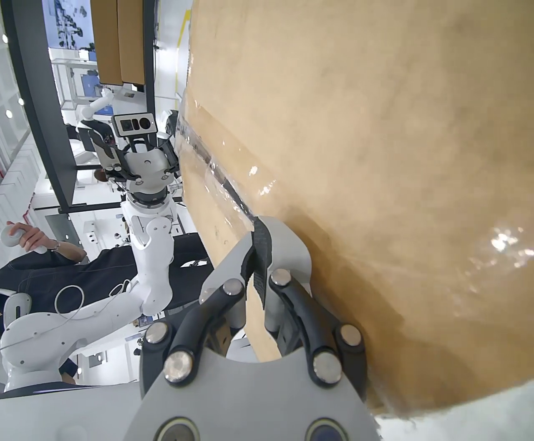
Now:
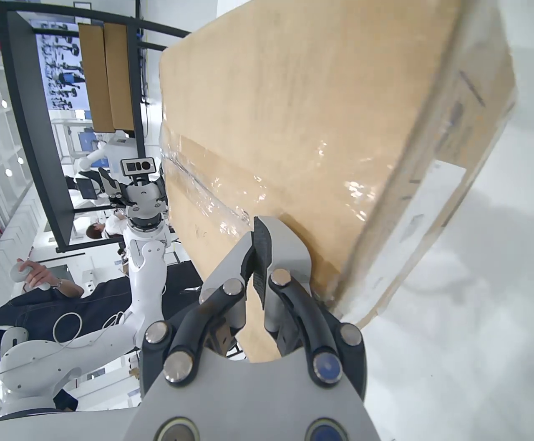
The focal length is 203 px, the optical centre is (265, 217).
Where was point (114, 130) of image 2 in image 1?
[121, 82]
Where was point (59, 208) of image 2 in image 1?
[59, 162]
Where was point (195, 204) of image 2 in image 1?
[226, 212]
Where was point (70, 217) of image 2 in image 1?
[72, 174]
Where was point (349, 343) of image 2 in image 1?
on the gripper
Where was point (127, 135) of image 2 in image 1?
[135, 88]
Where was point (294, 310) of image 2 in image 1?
on the gripper
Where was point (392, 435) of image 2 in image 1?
out of view
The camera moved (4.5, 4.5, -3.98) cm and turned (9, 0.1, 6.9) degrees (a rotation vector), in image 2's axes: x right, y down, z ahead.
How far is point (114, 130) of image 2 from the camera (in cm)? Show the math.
In image 1: (121, 82)
Lens distortion: too large to triangulate
Depth: about 63.5 cm
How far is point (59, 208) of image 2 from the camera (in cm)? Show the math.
In image 1: (59, 162)
Lens distortion: too large to triangulate
Depth: about 69.7 cm
